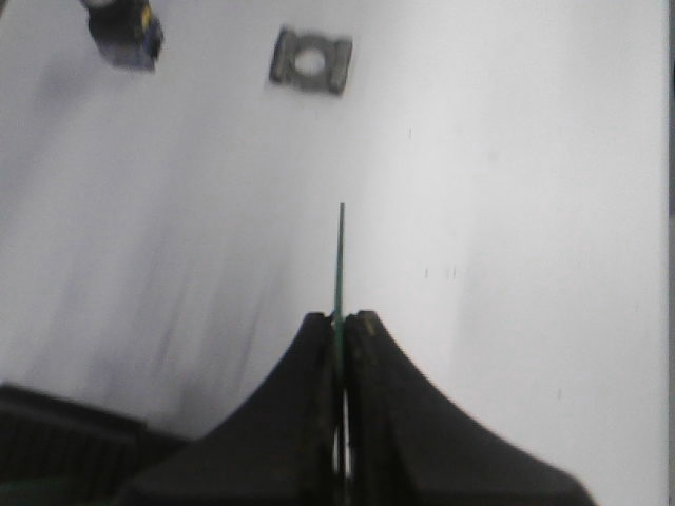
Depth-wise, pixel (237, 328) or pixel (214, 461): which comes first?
pixel (214, 461)
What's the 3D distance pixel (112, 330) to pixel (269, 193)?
0.128 m
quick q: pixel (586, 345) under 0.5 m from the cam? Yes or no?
yes
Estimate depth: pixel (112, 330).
0.318 m
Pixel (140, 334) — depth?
0.316 m
